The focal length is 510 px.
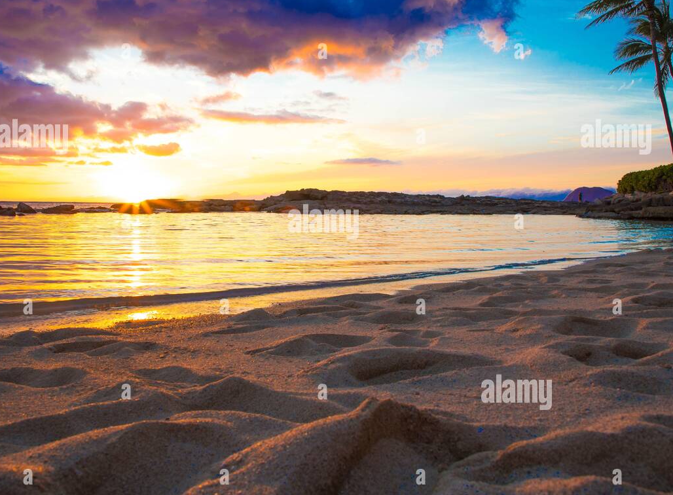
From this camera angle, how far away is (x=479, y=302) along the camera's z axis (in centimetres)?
530

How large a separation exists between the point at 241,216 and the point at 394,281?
3192cm

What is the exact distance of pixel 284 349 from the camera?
3.49 m

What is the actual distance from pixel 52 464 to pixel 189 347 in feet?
6.41

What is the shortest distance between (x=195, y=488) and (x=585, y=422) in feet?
5.14

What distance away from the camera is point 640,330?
12.1 ft

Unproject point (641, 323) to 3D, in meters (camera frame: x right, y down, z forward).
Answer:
(2.29, 0.57, 3.89)

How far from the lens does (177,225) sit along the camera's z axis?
23173mm

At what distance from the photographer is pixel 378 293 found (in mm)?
6201

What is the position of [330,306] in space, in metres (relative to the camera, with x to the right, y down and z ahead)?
(-0.07, 0.60, 5.23)

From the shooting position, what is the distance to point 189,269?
8.34 meters

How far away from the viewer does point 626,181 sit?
3669cm

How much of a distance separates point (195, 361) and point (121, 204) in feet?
175

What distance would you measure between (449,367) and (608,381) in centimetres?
82

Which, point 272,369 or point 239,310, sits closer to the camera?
point 272,369

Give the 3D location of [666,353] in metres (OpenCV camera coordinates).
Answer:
(1.96, 0.63, 3.09)

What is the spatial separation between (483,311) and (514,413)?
8.24 feet

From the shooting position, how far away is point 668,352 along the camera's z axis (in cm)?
309

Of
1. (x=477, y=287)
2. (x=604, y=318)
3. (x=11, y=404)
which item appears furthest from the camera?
(x=477, y=287)

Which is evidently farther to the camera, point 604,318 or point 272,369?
point 604,318

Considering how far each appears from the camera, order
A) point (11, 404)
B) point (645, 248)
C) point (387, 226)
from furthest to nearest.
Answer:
point (387, 226)
point (645, 248)
point (11, 404)

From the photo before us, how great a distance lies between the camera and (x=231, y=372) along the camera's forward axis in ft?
9.81
